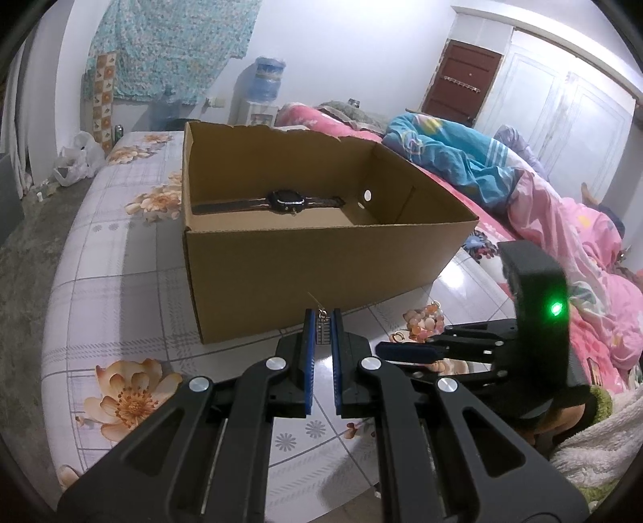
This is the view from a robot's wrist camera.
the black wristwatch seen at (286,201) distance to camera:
33.7 centimeters
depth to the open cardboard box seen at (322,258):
15.7 centimeters
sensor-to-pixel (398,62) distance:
204.7 centimeters
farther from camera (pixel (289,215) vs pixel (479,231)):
pixel (479,231)
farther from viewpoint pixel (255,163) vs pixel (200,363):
pixel (255,163)
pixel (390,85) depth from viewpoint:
224.7 centimeters
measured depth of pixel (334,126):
73.7 centimeters
